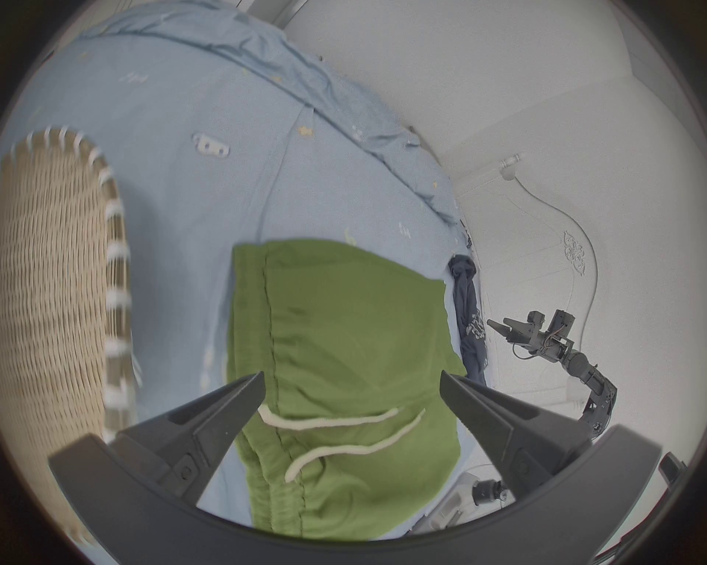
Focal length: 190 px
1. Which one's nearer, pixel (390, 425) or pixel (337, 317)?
Pixel (337, 317)
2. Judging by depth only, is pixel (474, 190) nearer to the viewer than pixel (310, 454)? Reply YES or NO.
NO
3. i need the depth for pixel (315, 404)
146 mm
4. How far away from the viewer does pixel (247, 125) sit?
204 mm
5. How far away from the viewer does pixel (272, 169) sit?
220 mm
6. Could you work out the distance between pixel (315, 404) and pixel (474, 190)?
1424 mm
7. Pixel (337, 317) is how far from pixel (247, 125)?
295 mm
